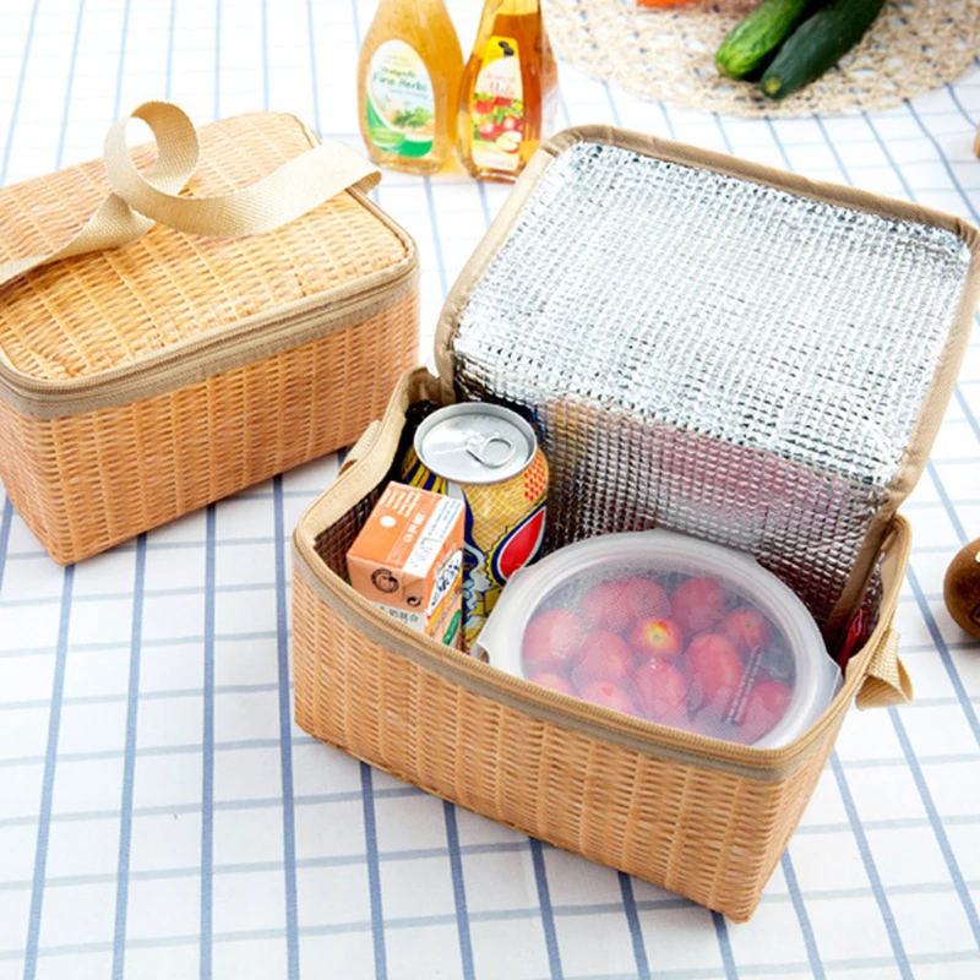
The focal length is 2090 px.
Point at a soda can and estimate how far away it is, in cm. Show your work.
Position in the image: (488, 493)
Edge pixels: (471, 402), (471, 647)
Apparent size = 647 − 402 = 245 px
True size ≈ 10.3 cm
Depth = focal length × true size ÷ apparent size = 2090 × 10.3 ÷ 245 = 87.9 cm
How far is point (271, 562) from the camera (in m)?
1.00
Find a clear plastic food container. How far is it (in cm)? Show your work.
Position in the image: (667, 636)
Edge pixels: (500, 597), (838, 678)
Apparent size = √((838 − 500)² + (678 − 597)²) = 348 px
True size ≈ 14.5 cm
Depth = focal length × true size ÷ apparent size = 2090 × 14.5 ÷ 348 = 87.1 cm
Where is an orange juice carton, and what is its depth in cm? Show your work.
Position in the image: (413, 560)
Edge pixels: (396, 483), (433, 638)
Apparent size = √((433 − 396)² + (638 − 483)²) = 159 px
True size ≈ 6.3 cm
Depth = focal length × true size ÷ apparent size = 2090 × 6.3 ÷ 159 = 82.8 cm
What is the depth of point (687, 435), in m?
0.87
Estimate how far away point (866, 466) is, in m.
0.84
